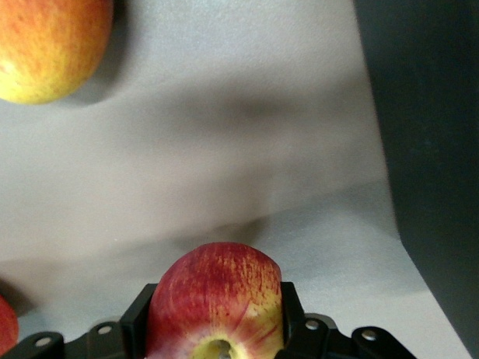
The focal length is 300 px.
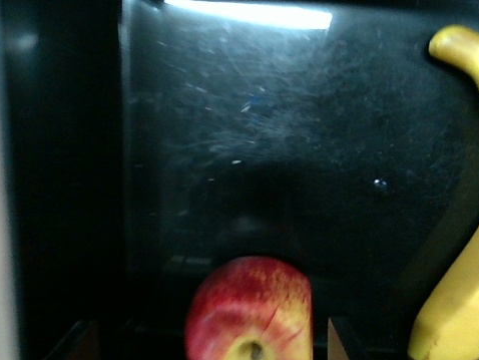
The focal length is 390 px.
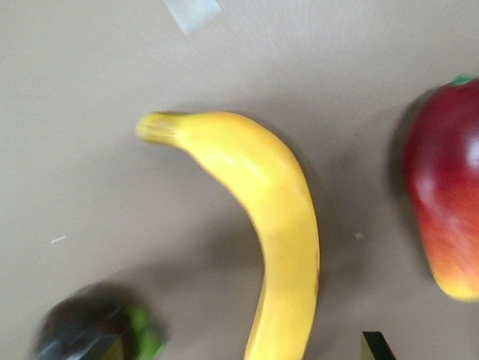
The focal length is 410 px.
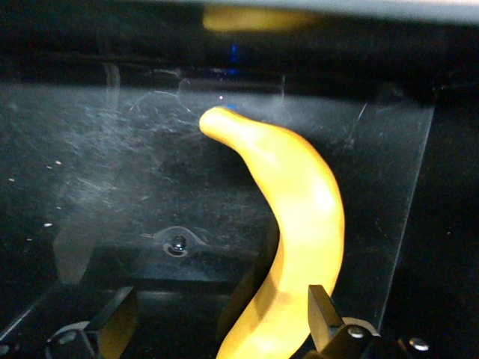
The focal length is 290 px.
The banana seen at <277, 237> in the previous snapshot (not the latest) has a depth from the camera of 0.21 m.
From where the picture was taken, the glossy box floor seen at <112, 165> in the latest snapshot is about 0.18 m away.
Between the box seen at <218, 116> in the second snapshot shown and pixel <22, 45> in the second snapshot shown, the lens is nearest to pixel <22, 45> in the second snapshot shown.
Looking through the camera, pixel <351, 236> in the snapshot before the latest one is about 0.25 m away.
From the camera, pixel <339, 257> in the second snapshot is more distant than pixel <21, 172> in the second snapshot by 0.10 m.
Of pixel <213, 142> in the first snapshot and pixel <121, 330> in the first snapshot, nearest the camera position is pixel <121, 330> in the first snapshot.
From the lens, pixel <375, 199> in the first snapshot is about 0.18 m away.
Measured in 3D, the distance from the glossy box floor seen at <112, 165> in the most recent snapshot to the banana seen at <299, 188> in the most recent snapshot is 0.11 m.
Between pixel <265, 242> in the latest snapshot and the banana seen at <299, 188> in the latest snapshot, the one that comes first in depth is the banana seen at <299, 188> in the latest snapshot.
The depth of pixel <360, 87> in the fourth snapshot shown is 0.16 m.
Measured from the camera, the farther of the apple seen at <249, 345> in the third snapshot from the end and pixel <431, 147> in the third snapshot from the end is pixel <431, 147> in the third snapshot from the end.
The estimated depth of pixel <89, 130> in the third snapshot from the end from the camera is 0.19 m.
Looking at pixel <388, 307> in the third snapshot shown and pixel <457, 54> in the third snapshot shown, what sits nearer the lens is pixel <457, 54> in the third snapshot shown.
